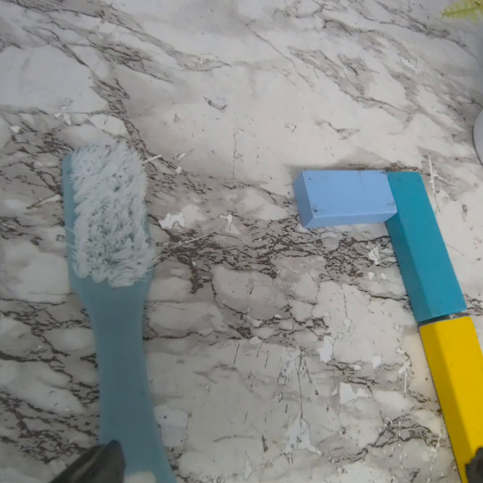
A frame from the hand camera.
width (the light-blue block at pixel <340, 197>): 1.2 in
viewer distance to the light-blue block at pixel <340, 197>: 8.5 in
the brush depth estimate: 6.3 in
